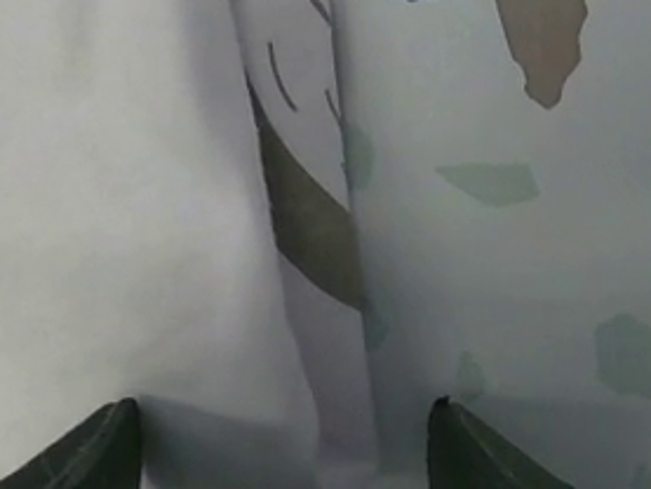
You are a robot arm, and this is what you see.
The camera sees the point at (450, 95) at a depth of 13.9 centimeters.
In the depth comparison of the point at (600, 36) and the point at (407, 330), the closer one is the point at (600, 36).
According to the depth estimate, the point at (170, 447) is 14.7 centimeters from the camera.
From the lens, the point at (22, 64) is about 13.7 centimeters away.
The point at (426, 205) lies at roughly 14.4 centimeters from the camera.
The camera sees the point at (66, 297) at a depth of 14.4 centimeters.
